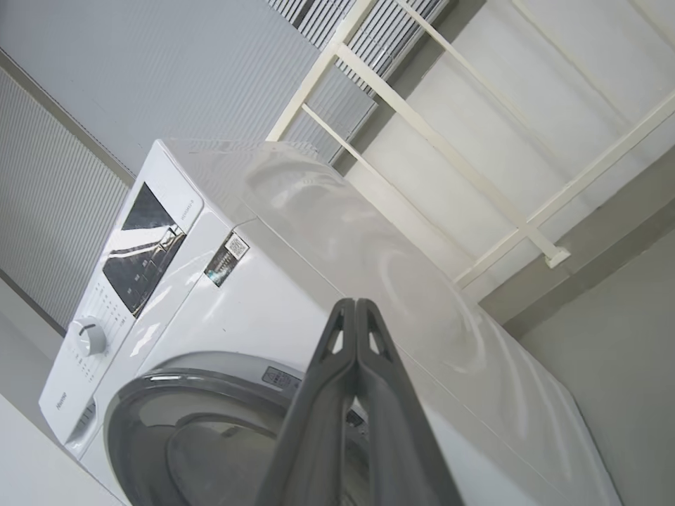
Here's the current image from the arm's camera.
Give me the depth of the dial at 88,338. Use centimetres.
45.8 centimeters.
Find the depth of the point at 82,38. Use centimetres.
121.0 centimeters.
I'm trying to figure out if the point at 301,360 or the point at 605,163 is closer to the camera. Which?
The point at 301,360.
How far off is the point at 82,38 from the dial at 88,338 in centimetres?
129.5 centimeters.
